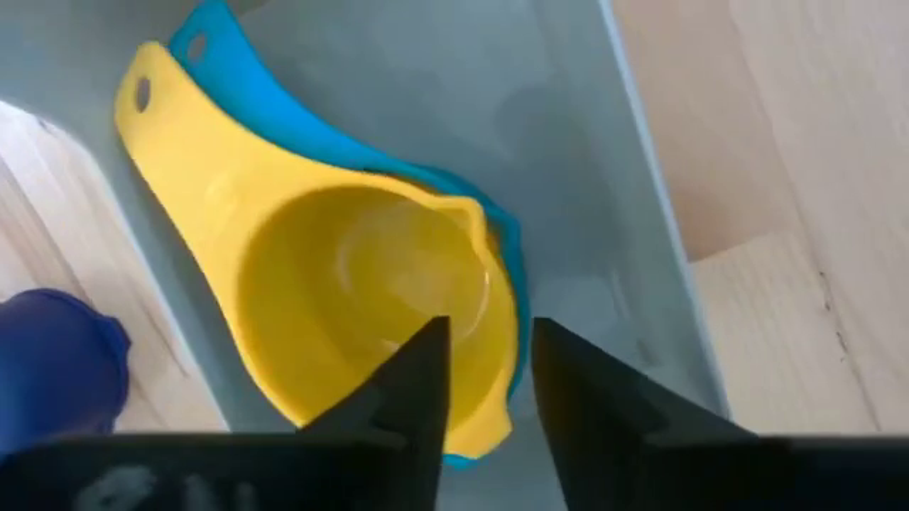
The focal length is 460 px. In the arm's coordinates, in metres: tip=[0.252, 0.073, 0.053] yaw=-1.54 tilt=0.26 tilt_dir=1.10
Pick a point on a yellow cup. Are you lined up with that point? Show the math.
Yellow cup: at (343, 256)
Spot straight below the gripper: (503, 332)
Error right in the picture ≈ -0.058 m
Error up in the picture ≈ 0.008 m
Picture right, in the arm's axes = (cos(yaw), sin(yaw)) = (cos(-1.54), sin(-1.54)) = (0.031, -1.000)
Picture up, in the arm's axes = (-sin(yaw), cos(yaw)) = (1.000, 0.031)
Move = error right · picture right + error up · picture up = -0.058 · (0.031, -1.000) + 0.008 · (1.000, 0.031) = (0.006, 0.058) m
New position = tip + move = (0.252, 0.073) + (0.006, 0.058) = (0.258, 0.131) m
Distance to move = √(0.006² + 0.058²) = 0.058 m
Lined up (within 0.02 m)? 0.058 ≥ 0.02, so no
